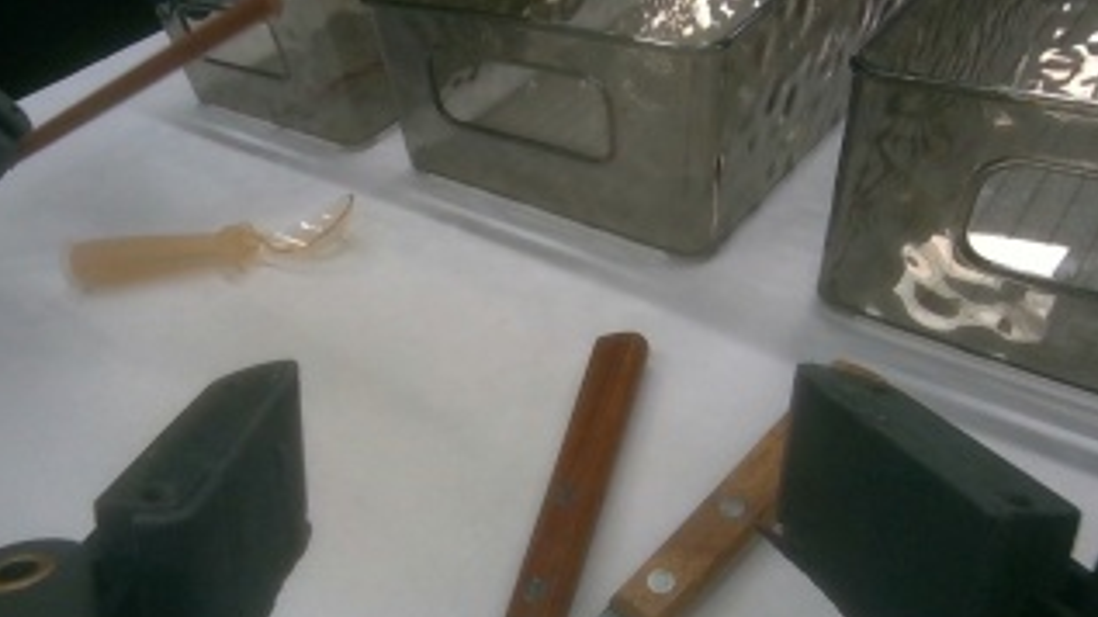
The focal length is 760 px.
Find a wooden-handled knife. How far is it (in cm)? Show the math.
Position in the image: (569, 514)
Endpoints: (529, 546), (582, 563)
Apparent size = √((582 − 529)² + (563 − 546)²) = 56 px
Actual size ≈ 1.3 cm
Depth = focal length × actual size ÷ apparent size = 760 × 1.3 ÷ 56 = 17.6 cm
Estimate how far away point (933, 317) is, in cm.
20.8
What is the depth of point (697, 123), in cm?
22.4
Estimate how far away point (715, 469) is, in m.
0.201
